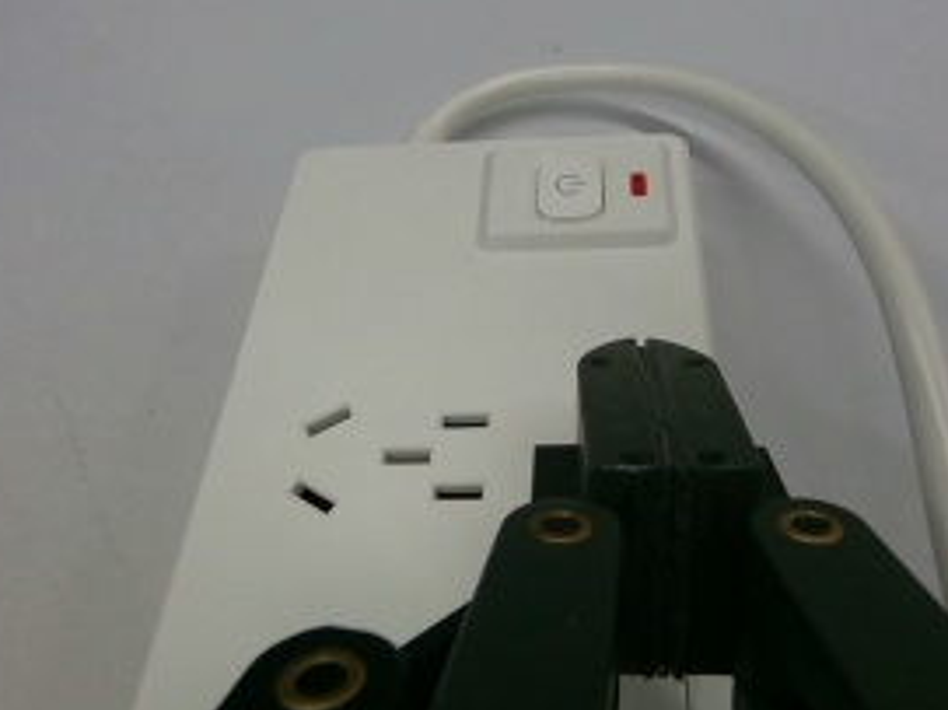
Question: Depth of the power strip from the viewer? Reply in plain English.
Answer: The distance between the lens and the power strip is 5.7 inches.

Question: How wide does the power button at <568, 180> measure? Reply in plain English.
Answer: Measured across, the power button at <568, 180> comes to 0.5 inches.

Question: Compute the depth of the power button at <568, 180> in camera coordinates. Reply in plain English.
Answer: The range from the camera to the power button at <568, 180> is 6.0 inches.

